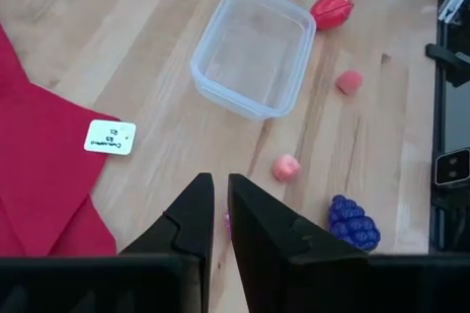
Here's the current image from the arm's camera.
### How far to the side of the end effector does the cloth at x=15, y=172 lie? Use millimeters.
left by 177 millimeters

### How far ahead of your fingertips is the cloth at x=15, y=172, counting only the way the gripper faces? Use millimeters.
178 millimeters

